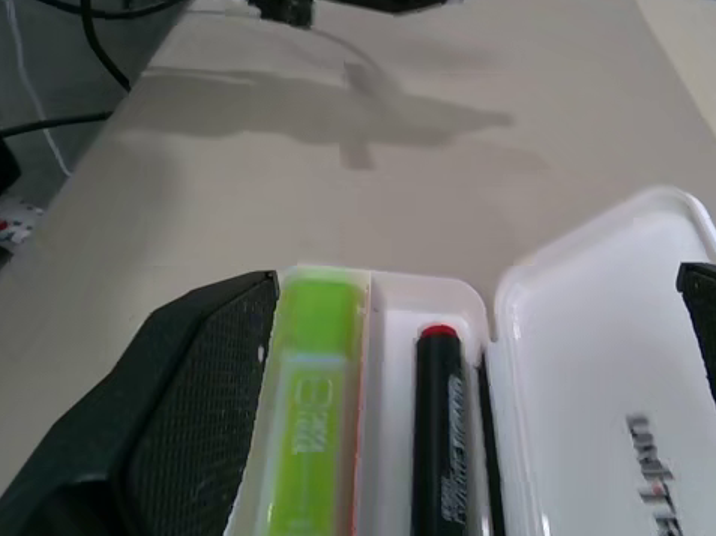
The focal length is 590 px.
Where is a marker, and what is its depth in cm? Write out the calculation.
Location: (439, 458)
Endpoints: (413, 463), (467, 463)
Size in the image = 467 - 413 = 54 px
Real size: about 1.8 cm
Distance from the camera = focal length * real size / size in the image = 590 * 1.8 / 54 = 19.7 cm
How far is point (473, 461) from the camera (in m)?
0.209
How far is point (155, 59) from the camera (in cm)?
35.3
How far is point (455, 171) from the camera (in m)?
0.328
